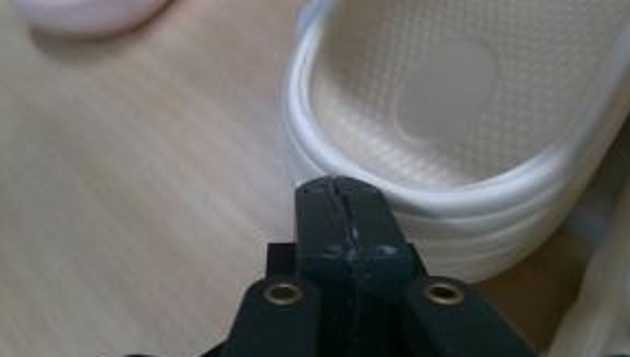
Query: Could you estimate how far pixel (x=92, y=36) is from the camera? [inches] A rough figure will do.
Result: 9 inches.
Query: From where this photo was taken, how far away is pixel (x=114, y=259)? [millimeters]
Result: 178 millimeters.
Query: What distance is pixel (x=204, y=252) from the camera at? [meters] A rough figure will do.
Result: 0.17 meters.
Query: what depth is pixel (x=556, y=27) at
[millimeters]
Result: 127 millimeters.
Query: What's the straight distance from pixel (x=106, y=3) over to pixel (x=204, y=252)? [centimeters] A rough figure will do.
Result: 13 centimeters.
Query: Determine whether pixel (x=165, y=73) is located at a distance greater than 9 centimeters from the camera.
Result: Yes.
